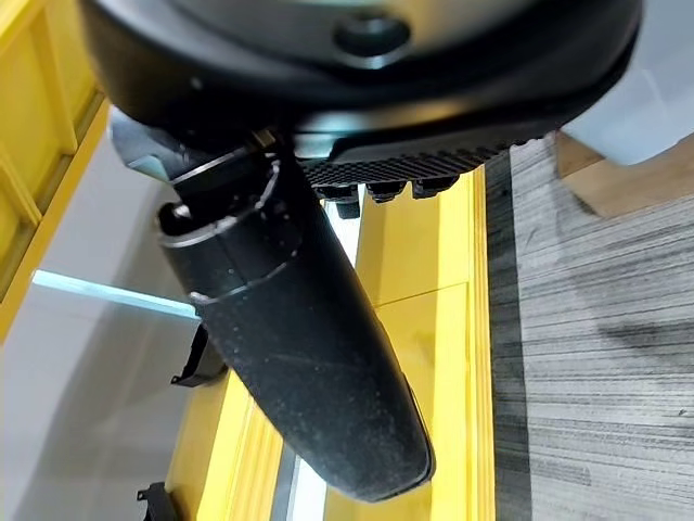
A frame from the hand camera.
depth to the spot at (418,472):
9.8 centimeters.
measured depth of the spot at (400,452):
9.1 centimeters.
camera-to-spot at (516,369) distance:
69.6 centimeters.
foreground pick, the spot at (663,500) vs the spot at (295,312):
The spot at (295,312).
